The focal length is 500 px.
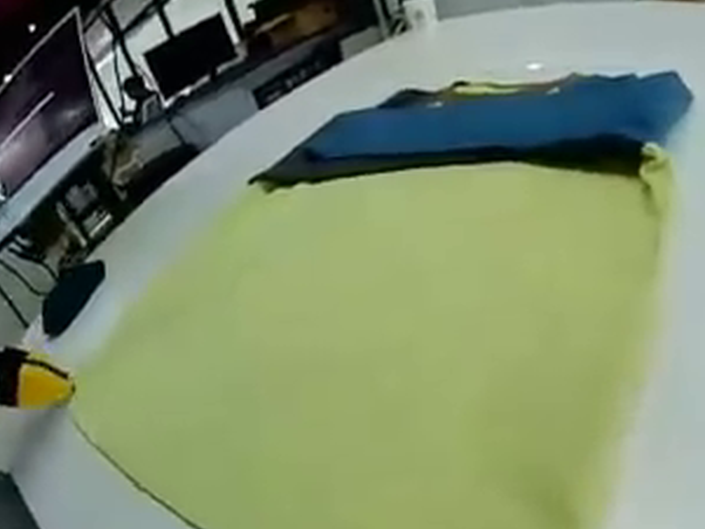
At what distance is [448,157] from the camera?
1.108 feet

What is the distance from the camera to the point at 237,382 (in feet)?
0.78

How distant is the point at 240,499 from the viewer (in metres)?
0.18

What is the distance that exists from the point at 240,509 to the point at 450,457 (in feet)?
0.29

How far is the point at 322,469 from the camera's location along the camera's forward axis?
0.559 feet

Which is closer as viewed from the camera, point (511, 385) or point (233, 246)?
point (511, 385)

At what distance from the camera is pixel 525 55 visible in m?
0.57

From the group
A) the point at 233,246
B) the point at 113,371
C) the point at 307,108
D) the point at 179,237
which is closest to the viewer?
the point at 113,371

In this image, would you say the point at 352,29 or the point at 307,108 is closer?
the point at 307,108

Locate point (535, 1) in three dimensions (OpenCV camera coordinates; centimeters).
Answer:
(83.8, -151.8, 235.2)

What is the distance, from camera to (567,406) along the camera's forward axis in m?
0.14

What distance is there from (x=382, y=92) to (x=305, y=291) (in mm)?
418

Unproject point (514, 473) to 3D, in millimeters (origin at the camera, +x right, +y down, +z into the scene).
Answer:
(48, 63, 135)

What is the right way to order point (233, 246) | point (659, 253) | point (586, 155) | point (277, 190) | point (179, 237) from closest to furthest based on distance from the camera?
point (659, 253) → point (586, 155) → point (233, 246) → point (277, 190) → point (179, 237)

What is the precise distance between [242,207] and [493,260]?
0.27m

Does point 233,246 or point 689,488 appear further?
point 233,246

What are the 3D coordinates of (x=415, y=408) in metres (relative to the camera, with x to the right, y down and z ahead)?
(0.022, 0.052, 0.173)

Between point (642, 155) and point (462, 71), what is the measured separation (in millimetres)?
381

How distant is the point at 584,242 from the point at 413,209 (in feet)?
0.37

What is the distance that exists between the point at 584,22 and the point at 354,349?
739mm

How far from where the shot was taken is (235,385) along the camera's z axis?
23.6 cm

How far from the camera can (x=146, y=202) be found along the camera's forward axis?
0.73 m

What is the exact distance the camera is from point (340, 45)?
8.185ft
